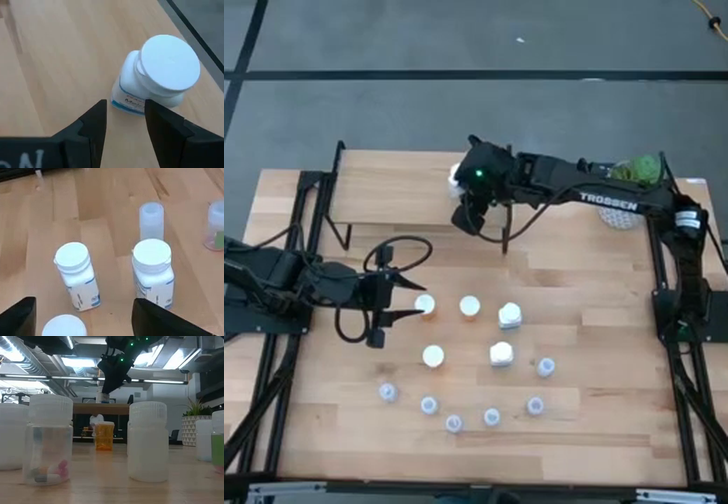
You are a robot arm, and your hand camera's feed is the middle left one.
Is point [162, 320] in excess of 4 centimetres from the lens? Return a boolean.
true
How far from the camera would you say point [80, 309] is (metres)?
~0.371 metres
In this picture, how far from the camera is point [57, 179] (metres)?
~0.623 metres
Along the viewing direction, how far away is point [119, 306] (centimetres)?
~37.4 centimetres
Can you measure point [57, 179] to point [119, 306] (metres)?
~0.363 metres
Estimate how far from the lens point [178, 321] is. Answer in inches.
~3.5 inches
